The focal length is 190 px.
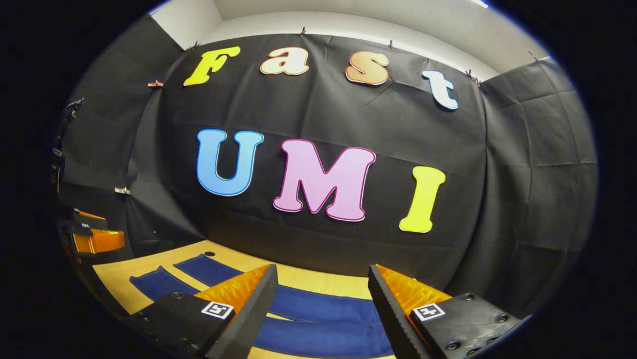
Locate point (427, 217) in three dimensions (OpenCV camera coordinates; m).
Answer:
(0.462, 0.178, 0.671)

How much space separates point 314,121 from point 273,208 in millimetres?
426

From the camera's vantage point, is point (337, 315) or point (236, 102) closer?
point (337, 315)

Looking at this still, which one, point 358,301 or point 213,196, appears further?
point 213,196

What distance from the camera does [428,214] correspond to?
67.0cm

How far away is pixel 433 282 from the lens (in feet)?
2.301

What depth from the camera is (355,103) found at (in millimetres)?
712

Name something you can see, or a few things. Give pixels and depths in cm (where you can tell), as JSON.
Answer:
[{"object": "jeans", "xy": [321, 303], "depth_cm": 48.9}, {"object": "table", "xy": [124, 271]}]

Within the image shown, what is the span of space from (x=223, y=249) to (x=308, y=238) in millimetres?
458

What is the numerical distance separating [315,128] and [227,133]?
394mm

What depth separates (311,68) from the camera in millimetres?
765

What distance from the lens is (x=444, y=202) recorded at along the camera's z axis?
674 millimetres

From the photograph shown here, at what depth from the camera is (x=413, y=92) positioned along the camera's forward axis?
2.311 ft

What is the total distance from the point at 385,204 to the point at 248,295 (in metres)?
0.672

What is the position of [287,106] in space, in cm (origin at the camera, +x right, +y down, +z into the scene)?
(-13.5, -35.4, 73.1)

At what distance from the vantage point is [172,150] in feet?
2.430

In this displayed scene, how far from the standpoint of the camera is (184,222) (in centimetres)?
74.7

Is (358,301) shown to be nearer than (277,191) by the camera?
Yes
